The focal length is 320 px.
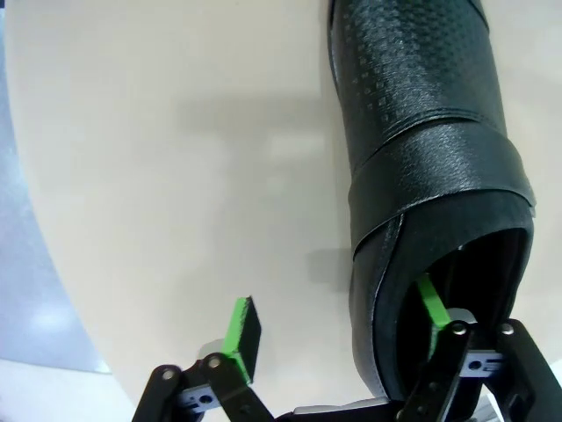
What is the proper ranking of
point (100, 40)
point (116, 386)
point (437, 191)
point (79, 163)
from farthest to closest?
point (116, 386)
point (79, 163)
point (100, 40)
point (437, 191)

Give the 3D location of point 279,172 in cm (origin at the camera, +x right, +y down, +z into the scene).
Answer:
(-0.2, -2.4, 17.2)

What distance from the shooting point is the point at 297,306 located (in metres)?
0.203

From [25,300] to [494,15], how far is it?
82.45 inches

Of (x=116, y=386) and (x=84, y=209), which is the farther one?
(x=116, y=386)

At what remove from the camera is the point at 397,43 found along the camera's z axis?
0.330ft

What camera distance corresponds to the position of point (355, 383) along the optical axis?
0.762 ft

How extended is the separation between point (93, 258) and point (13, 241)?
1.618 metres

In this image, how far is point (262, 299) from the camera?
0.658 ft

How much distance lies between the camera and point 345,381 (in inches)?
9.09

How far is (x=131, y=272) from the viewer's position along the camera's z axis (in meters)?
0.194

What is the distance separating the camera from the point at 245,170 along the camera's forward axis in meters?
0.172

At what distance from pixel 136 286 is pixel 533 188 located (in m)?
0.287

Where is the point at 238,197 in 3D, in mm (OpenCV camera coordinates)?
(-25, -10, 177)

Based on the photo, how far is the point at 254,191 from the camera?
176 mm

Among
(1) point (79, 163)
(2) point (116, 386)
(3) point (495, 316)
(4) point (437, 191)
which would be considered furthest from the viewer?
(2) point (116, 386)

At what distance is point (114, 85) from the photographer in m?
0.153

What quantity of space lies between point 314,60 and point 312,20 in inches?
0.87

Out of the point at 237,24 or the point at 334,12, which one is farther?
the point at 237,24

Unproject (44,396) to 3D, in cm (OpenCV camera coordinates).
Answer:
(-185.7, 140.6, 168.1)

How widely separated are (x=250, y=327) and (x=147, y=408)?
5.6 centimetres

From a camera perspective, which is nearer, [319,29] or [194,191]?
[319,29]

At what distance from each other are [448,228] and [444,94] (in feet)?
0.152
